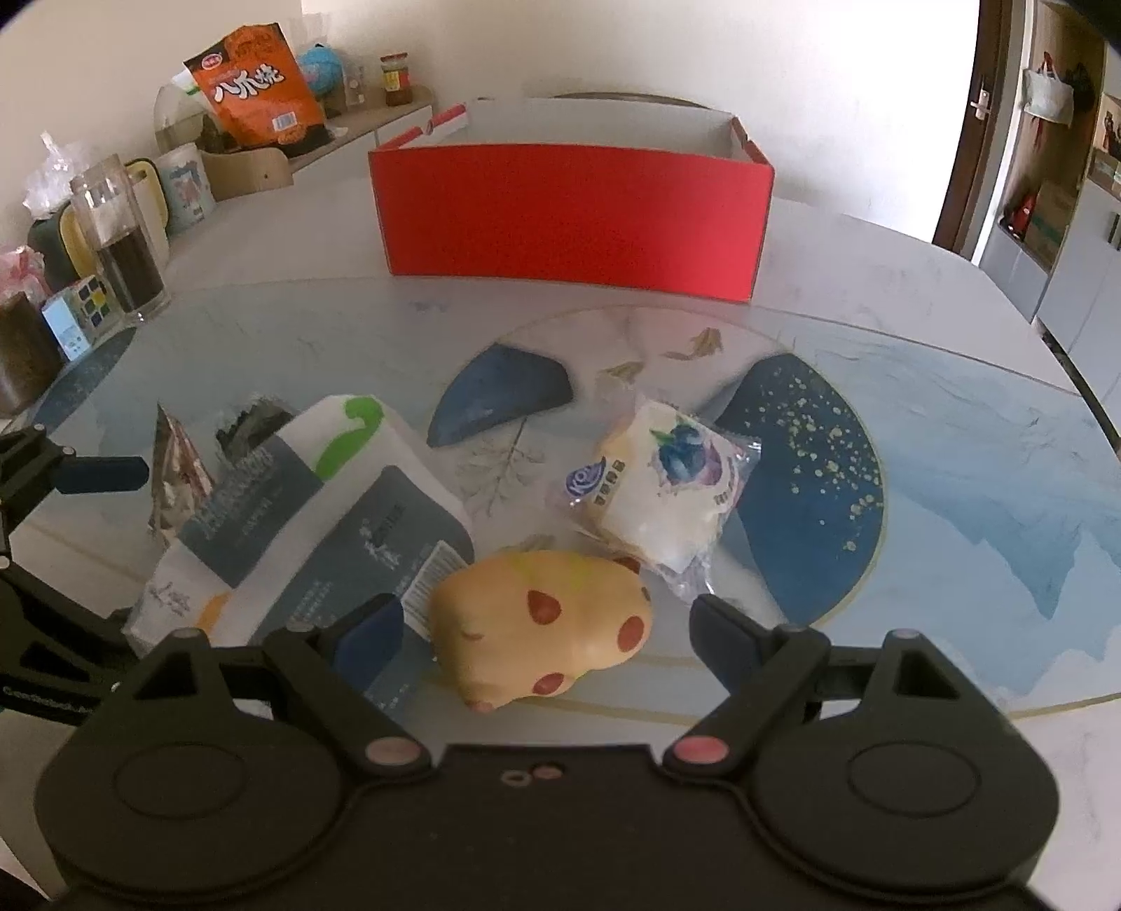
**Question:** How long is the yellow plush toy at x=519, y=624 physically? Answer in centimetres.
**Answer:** 7.1 centimetres

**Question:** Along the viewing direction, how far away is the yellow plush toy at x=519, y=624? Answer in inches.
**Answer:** 5.8 inches

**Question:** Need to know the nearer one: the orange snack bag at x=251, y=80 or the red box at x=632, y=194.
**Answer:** the red box

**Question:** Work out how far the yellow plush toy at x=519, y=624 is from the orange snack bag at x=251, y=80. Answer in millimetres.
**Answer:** 854 millimetres

